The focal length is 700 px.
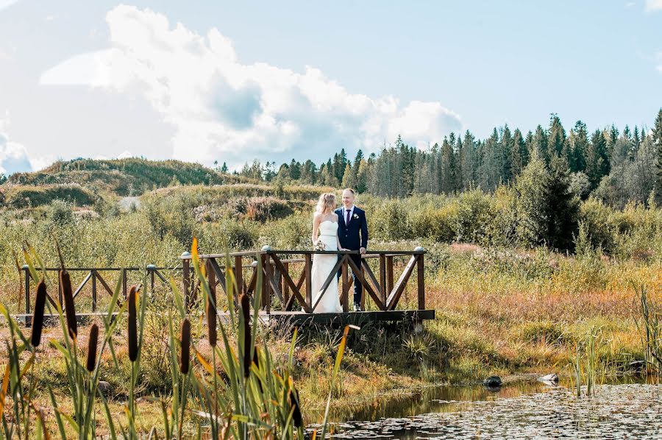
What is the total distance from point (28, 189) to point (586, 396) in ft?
134

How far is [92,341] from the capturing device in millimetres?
1385

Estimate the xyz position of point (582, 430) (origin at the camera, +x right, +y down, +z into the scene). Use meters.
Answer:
(2.23, 1.86, 6.22)

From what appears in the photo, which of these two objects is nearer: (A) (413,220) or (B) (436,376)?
(B) (436,376)

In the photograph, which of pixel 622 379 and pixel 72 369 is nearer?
pixel 72 369

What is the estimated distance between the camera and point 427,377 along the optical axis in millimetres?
9477

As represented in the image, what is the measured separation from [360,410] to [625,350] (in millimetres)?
5099

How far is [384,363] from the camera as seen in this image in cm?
964

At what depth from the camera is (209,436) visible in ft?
19.8

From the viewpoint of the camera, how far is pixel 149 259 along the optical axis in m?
16.3

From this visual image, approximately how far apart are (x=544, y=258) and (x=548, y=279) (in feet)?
2.67

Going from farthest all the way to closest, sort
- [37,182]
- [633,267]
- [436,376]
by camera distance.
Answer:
1. [37,182]
2. [633,267]
3. [436,376]

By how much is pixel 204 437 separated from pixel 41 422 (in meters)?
4.82

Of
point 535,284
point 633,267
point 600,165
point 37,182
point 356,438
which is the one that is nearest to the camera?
point 356,438

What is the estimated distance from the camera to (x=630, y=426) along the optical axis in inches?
250

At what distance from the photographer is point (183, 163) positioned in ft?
221

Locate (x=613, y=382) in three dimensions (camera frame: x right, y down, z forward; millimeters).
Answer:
(3744, 2162, 9320)

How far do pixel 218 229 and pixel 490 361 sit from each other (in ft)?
52.1

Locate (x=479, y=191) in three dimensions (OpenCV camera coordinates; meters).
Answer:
(7.17, -1.36, 33.81)

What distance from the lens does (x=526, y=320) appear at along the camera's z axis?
39.8ft

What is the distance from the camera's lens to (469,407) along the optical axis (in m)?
7.59

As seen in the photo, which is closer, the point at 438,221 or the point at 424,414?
the point at 424,414

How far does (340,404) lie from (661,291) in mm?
7980
